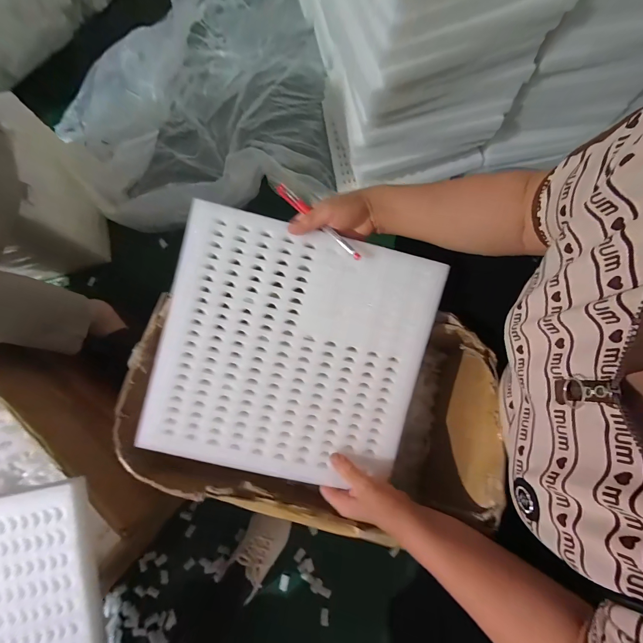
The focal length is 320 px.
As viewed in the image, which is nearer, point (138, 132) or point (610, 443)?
point (610, 443)

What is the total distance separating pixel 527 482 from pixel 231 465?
1.111 ft

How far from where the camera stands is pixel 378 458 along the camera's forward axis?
43.8 cm

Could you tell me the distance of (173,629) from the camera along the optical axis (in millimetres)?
695

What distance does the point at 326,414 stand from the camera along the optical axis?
1.431 ft

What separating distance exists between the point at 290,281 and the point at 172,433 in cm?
25.5

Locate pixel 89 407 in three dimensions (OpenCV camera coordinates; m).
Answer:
(-0.501, 0.186, 0.687)

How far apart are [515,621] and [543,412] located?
226mm

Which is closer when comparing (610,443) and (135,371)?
(610,443)

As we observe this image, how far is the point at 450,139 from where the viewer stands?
772 millimetres

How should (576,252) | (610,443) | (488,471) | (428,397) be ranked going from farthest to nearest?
(428,397)
(488,471)
(576,252)
(610,443)

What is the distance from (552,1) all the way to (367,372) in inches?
27.38

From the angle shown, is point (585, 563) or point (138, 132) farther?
point (138, 132)

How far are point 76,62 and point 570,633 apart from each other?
1933 mm

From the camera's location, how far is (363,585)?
76.2 centimetres

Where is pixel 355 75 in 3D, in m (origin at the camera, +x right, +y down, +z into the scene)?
(0.068, -0.496, 0.640)

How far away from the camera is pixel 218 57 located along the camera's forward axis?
109.7 cm

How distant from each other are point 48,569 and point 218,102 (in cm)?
125.4

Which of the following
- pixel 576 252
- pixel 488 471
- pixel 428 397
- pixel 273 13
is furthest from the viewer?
pixel 273 13

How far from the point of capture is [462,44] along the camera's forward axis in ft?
1.836

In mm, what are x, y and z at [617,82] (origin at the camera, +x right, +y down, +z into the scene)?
(679, -549, 729)

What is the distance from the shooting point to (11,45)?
938 millimetres

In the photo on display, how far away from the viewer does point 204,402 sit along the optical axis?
0.423m
